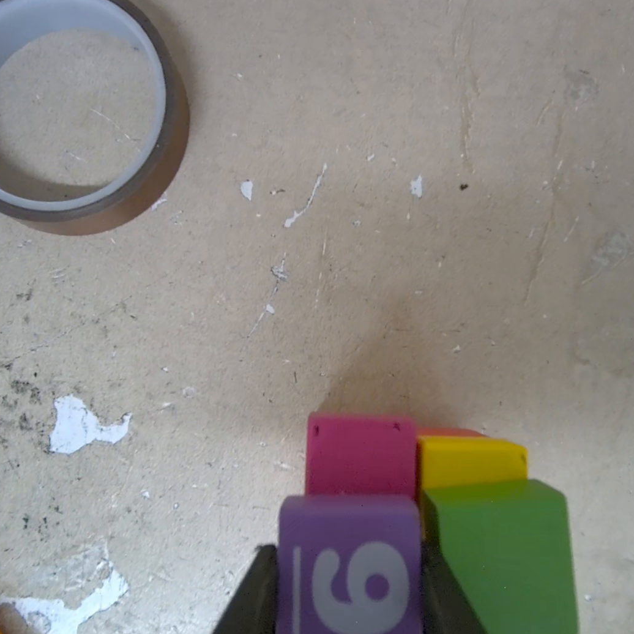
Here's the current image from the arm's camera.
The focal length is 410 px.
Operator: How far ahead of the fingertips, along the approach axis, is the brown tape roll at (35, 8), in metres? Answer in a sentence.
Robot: The remaining forward travel before the fingers are even with the brown tape roll at (35, 8) is 0.140 m.
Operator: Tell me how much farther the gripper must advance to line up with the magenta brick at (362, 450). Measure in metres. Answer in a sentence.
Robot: The magenta brick at (362, 450) lies ahead of the gripper tips, along the gripper axis, by 0.022 m.
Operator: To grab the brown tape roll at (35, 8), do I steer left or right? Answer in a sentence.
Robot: In this image, the brown tape roll at (35, 8) sits on the gripper's left.
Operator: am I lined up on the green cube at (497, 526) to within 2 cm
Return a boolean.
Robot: false
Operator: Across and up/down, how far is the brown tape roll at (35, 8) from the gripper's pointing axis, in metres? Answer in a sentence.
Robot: In gripper coordinates, pointing the fingers straight at the brown tape roll at (35, 8) calls for a shift of 0.119 m to the left and 0.122 m up.
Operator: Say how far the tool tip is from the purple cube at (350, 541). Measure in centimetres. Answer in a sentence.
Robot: Right now, the purple cube at (350, 541) is 1.2 cm from the gripper tips.
